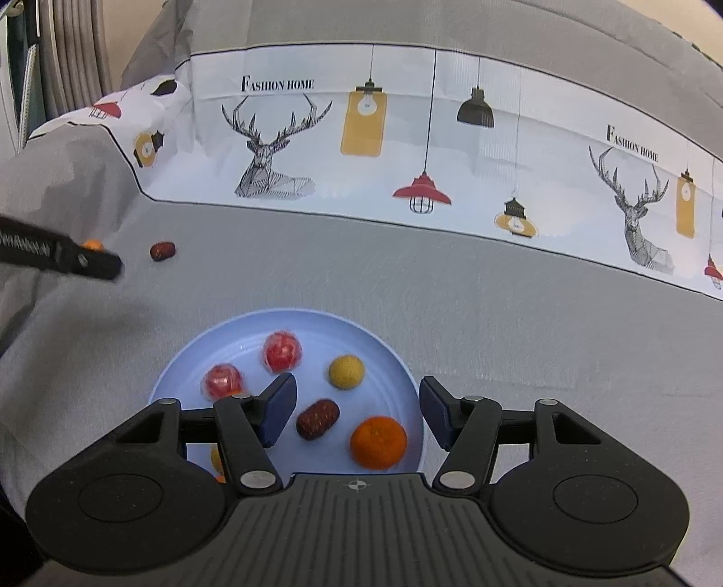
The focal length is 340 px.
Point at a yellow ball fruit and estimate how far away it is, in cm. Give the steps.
Location: (346, 371)
Edge pixels: (328, 374), (365, 370)
Size in pixels = √((365 − 328)² + (374 − 370)²) = 37 px
Real size ≈ 2.8 cm
Distance from the camera = focal length × real size / size in pixels = 340 × 2.8 / 37 = 25.7 cm
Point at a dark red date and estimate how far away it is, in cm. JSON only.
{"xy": [317, 419], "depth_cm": 21.9}
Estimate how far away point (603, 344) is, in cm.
28.8
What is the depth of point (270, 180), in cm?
47.4
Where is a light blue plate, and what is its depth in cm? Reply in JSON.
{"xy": [289, 318], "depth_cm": 27.7}
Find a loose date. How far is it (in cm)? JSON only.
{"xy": [163, 250], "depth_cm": 34.9}
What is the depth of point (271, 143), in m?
0.489
